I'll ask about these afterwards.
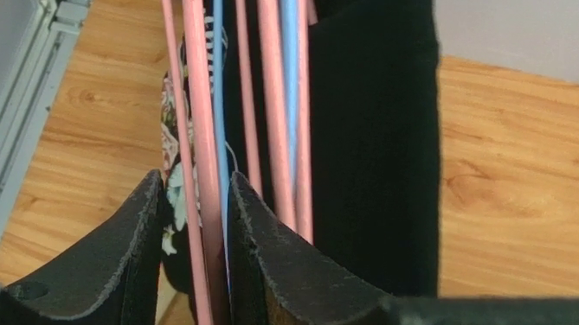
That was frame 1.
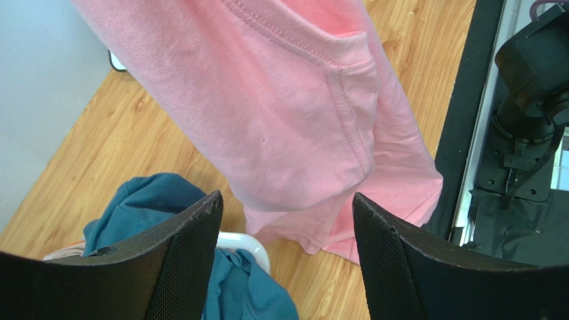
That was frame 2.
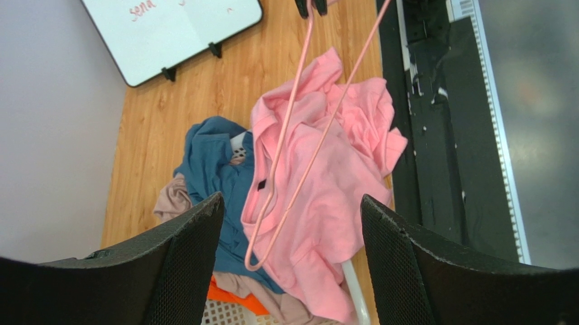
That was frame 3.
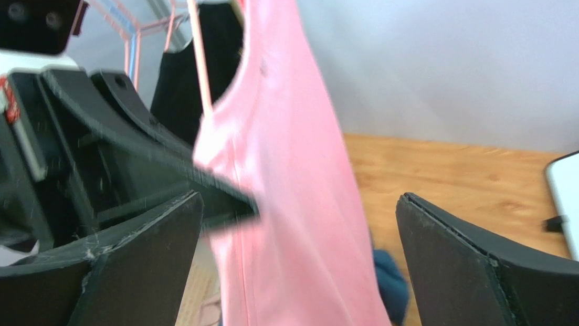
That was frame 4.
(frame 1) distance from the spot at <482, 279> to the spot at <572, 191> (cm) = 14
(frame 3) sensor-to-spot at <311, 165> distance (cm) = 41
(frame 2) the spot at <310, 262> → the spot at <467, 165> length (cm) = 24
